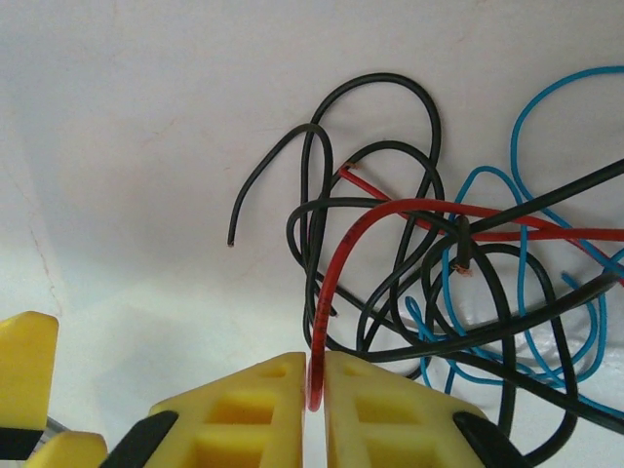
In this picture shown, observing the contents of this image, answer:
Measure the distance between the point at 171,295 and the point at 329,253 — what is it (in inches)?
4.92

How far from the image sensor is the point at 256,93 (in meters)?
0.170

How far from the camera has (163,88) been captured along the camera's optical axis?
0.198 meters

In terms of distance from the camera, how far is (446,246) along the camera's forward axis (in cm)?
13.5

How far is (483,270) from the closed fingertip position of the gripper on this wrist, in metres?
0.070

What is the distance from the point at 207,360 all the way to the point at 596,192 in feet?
0.732

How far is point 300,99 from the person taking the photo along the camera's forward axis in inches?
6.31

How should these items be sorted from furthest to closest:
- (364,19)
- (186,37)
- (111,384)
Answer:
1. (111,384)
2. (186,37)
3. (364,19)

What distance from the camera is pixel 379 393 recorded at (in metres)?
0.072

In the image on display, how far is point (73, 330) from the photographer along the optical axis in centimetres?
33.6

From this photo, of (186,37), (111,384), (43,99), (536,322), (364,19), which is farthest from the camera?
(111,384)

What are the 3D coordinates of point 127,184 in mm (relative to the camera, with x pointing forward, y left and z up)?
(236, 113, 31)

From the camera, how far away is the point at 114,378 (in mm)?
322

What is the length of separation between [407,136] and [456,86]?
2.3 cm

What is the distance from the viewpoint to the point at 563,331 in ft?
0.418

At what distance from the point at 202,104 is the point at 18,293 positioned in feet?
1.056

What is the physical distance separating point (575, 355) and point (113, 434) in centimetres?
38.6

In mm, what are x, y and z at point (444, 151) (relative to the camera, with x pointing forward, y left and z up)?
(138, -48, 30)

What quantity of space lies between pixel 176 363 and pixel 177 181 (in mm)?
132

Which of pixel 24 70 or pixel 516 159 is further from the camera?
pixel 24 70

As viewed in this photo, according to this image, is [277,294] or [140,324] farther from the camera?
[140,324]

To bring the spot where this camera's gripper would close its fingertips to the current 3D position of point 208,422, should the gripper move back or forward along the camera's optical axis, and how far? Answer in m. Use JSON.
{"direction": "back", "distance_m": 0.032}

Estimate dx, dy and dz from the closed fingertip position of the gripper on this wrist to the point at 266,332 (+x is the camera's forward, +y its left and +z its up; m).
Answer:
(0.118, 0.025, -0.021)

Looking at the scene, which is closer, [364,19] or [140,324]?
[364,19]

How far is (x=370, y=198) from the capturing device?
15.0 cm

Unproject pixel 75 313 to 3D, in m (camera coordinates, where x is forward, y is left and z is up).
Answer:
(0.323, 0.200, -0.068)

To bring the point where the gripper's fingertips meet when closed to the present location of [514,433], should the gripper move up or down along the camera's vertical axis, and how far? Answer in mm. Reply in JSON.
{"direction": "down", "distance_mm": 48}
